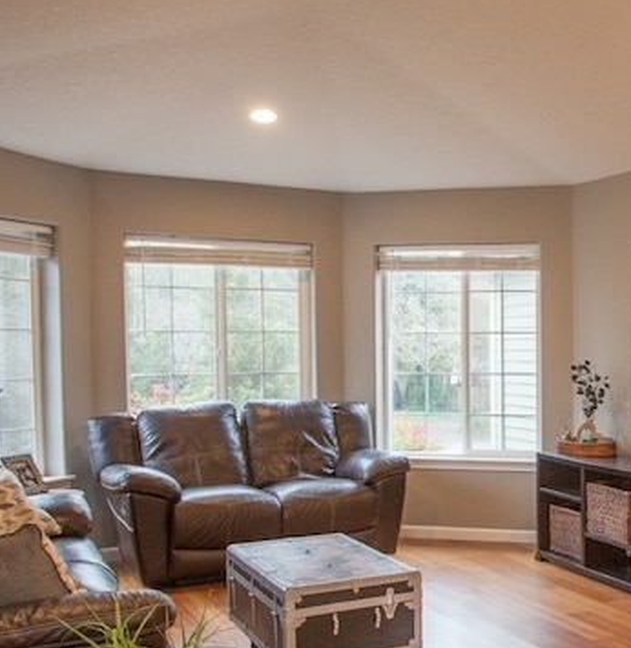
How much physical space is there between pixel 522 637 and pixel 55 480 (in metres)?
2.64

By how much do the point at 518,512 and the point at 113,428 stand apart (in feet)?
8.81

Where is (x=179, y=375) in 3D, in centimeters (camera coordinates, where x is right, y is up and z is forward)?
(-90, -34, 537)

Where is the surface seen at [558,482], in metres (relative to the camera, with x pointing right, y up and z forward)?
(1.45, -0.95, 5.06)

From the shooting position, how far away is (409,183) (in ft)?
18.2

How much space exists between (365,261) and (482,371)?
1.09 metres

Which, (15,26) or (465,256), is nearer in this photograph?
(15,26)

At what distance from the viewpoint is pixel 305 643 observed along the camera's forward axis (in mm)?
3055

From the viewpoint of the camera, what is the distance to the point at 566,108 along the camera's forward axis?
14.1 ft

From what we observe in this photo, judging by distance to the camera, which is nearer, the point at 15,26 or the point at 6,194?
the point at 15,26

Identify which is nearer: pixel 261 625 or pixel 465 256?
pixel 261 625

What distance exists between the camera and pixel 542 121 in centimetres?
449

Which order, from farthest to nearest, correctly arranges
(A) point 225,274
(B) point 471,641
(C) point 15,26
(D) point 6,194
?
(A) point 225,274, (D) point 6,194, (B) point 471,641, (C) point 15,26

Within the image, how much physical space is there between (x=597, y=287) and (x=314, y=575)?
2990 mm

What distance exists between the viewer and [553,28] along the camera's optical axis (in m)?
3.52

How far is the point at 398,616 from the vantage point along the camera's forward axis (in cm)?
319

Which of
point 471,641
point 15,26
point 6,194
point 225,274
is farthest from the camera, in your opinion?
point 225,274

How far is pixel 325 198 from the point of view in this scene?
576 centimetres

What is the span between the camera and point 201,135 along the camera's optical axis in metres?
4.58

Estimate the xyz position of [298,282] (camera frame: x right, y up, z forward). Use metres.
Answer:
(-0.13, 0.29, 5.77)

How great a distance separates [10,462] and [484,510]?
306cm

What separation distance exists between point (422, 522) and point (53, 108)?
3.53m

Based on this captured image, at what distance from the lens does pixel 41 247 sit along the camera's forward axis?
15.4 feet
